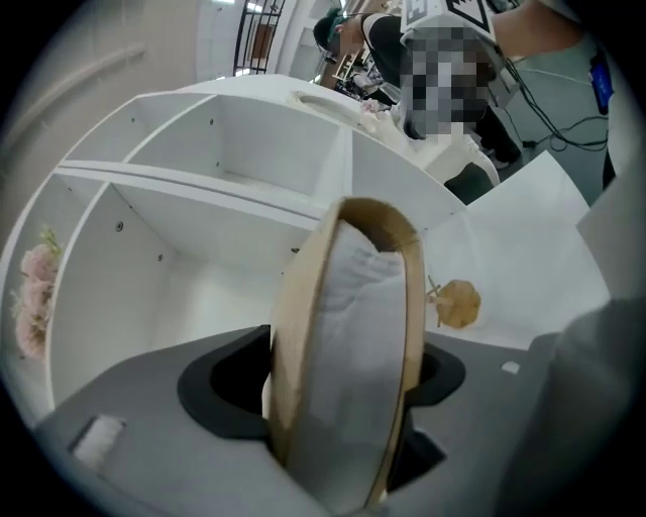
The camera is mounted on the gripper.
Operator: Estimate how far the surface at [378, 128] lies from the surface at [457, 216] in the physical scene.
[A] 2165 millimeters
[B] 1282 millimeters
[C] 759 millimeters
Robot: C
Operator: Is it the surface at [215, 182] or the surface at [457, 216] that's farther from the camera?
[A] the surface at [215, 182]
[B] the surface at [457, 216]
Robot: B
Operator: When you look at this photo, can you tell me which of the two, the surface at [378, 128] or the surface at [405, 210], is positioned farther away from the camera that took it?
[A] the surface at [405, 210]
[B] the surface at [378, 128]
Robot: B
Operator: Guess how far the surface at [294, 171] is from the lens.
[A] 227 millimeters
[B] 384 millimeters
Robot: B
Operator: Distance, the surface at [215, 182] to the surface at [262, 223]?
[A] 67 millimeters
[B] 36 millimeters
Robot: A
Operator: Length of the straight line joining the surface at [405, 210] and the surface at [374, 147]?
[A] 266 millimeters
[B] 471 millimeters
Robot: A
